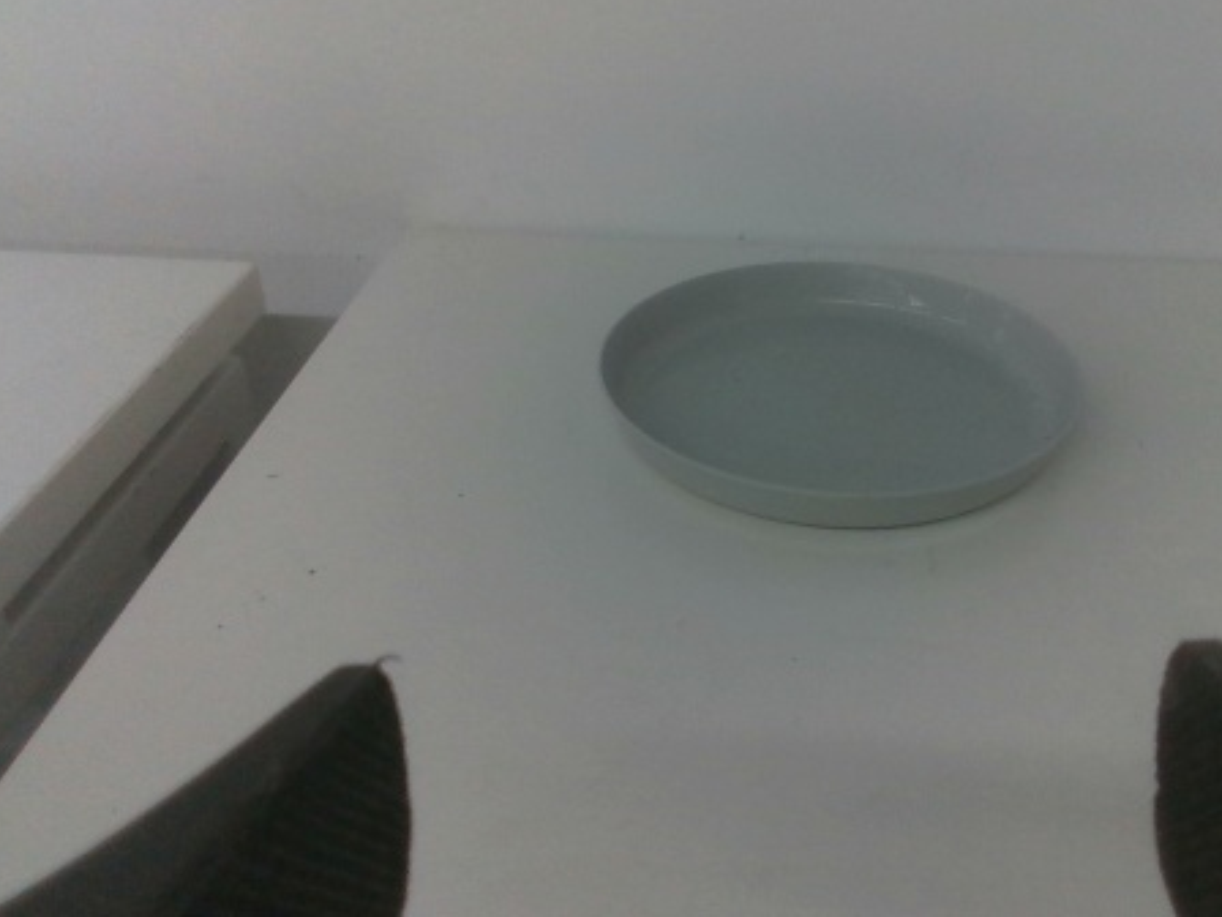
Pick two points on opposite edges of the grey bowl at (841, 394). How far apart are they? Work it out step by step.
Actual size ≈ 17.7 cm
Edges: (609, 394), (1078, 394)
Size in the image = 1078 - 609 = 469 px
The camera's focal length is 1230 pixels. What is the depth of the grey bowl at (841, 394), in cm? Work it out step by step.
Distance from the camera = focal length * actual size / size in the image = 1230 * 17.7 / 469 = 46.4 cm
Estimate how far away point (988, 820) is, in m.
0.308
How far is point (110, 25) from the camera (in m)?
0.575
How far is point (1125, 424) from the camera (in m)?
0.475
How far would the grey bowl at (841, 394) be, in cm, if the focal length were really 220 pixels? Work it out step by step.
Distance from the camera = focal length * actual size / size in the image = 220 * 17.7 / 469 = 8.3 cm
